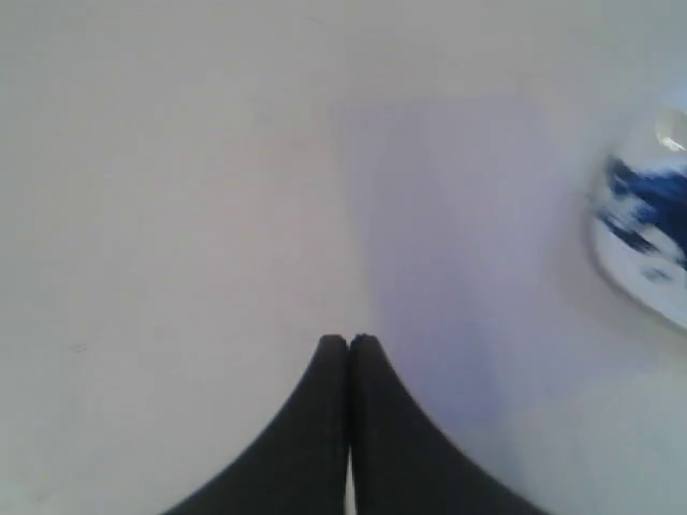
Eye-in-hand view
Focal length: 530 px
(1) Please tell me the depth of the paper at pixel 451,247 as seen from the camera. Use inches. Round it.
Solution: Roughly 17 inches from the viewpoint.
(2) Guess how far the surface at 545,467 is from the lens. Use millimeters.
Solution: The depth is 347 millimeters.
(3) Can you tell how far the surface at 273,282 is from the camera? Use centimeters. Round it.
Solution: Roughly 38 centimeters.
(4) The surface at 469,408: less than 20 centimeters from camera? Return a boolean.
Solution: False
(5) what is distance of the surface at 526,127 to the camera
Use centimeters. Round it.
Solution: Close to 50 centimeters.
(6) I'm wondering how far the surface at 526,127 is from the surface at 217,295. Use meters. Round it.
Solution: ~0.33 meters
